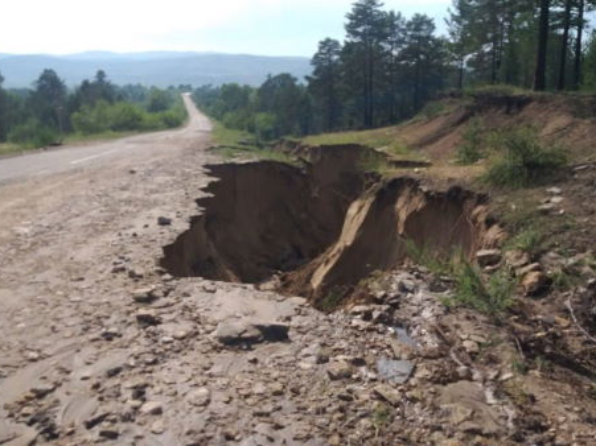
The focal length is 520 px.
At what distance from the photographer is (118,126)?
165ft

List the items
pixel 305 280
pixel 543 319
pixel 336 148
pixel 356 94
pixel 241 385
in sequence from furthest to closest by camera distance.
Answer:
pixel 356 94 → pixel 336 148 → pixel 305 280 → pixel 543 319 → pixel 241 385

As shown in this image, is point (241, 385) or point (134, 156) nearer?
point (241, 385)

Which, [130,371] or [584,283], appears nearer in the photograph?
[130,371]

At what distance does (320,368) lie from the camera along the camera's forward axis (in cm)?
418

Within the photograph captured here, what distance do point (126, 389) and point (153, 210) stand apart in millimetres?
5971

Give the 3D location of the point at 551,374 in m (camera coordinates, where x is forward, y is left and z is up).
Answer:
(4.08, -2.00, -1.19)

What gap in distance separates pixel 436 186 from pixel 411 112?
112 ft

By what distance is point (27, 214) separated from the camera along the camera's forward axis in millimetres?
9005

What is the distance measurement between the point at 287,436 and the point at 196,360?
1.21m

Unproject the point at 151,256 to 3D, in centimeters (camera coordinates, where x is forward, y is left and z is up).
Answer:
(688, 196, -45)

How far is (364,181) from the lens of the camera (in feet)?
50.2

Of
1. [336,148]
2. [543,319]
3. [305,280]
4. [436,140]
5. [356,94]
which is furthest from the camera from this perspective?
[356,94]

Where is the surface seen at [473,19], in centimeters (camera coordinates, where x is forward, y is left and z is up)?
(3692, -1256, 1459)

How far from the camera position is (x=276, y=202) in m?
18.3

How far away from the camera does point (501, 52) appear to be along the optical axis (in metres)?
37.0

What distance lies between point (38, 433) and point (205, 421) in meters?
1.12

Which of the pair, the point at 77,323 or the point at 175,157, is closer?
the point at 77,323

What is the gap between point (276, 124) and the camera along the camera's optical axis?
63.5m

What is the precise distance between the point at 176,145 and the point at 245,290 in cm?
1716

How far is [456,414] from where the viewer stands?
361 centimetres

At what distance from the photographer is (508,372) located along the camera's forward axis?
13.5 feet

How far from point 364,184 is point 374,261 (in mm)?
4152
